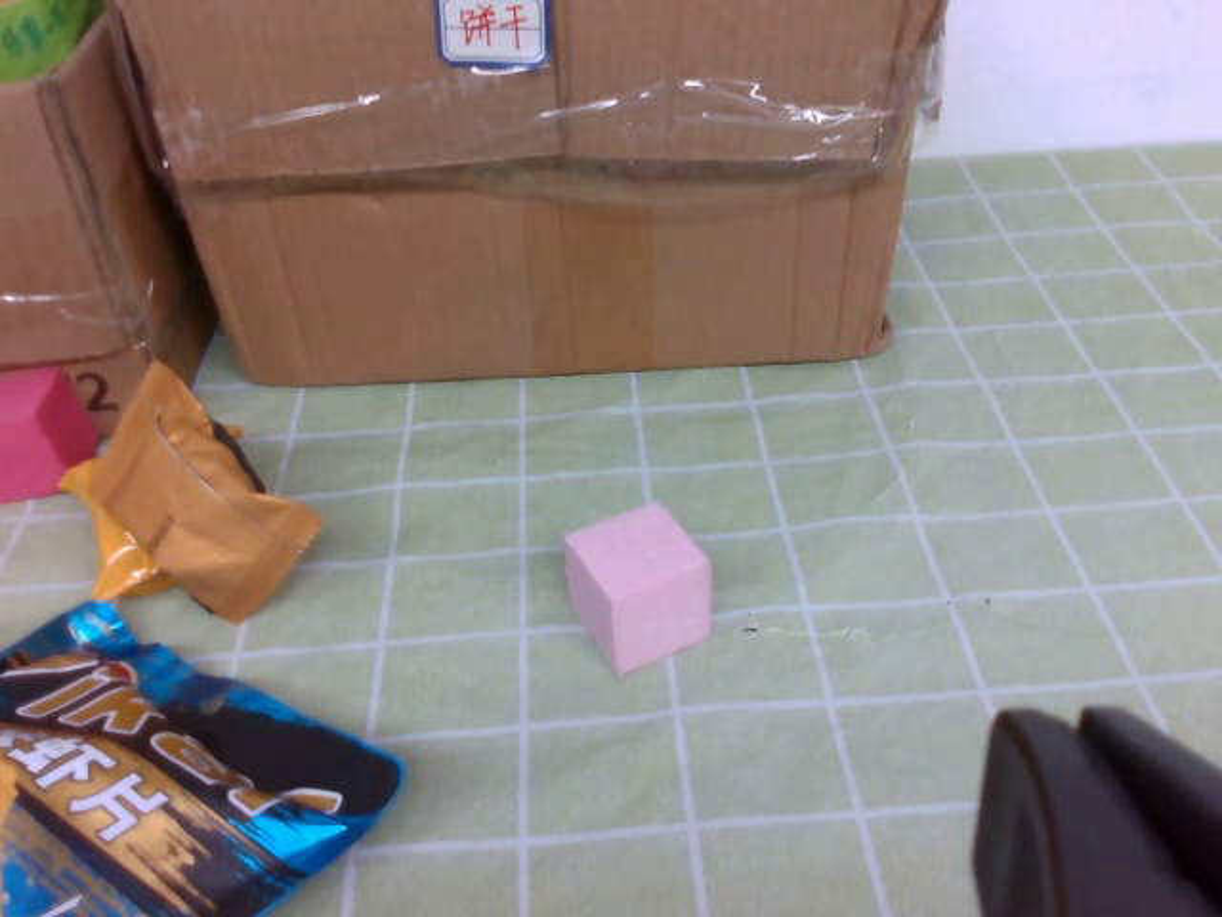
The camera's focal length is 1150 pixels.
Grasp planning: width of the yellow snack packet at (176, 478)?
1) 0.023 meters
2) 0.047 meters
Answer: 2)
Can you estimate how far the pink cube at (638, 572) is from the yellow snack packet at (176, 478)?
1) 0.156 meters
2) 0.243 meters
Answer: 1)
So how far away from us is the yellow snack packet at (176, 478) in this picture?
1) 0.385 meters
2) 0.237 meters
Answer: 1)
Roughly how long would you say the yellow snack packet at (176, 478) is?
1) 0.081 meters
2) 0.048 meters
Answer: 1)
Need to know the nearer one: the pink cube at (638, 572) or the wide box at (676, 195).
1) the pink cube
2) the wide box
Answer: 1)
